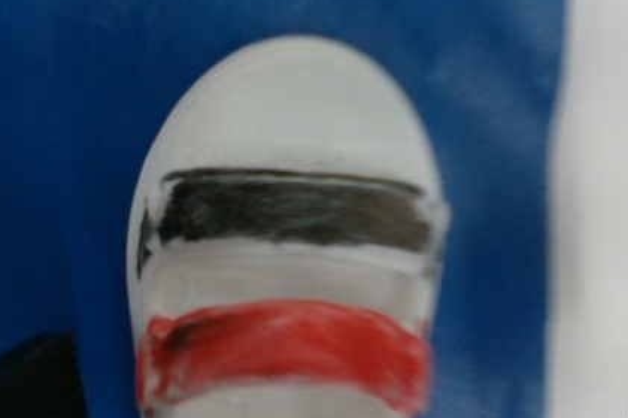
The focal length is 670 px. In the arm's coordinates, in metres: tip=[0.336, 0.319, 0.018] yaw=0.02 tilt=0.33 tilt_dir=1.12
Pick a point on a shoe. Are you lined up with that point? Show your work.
Shoe: at (287, 279)
Spot straight below the gripper: (377, 375)
Error right in the picture ≈ -0.015 m
Error up in the picture ≈ 0.017 m
Picture right, in the arm's axes = (cos(yaw), sin(yaw)) = (cos(0.02), sin(0.02)) = (1.000, 0.020)
Picture up, in the arm's axes = (-sin(yaw), cos(yaw)) = (-0.020, 1.000)
Move = error right × picture right + error up × picture up = -0.015 × (1.000, 0.020) + 0.017 × (-0.020, 1.000) = (-0.015, 0.017) m
New position = tip + move = (0.336, 0.319) + (-0.015, 0.017) = (0.321, 0.336) m
Length of the move = √((-0.015)² + 0.017²) = 0.023 m
Lined up (within 0.02 m)? 0.023 ≥ 0.02, so no
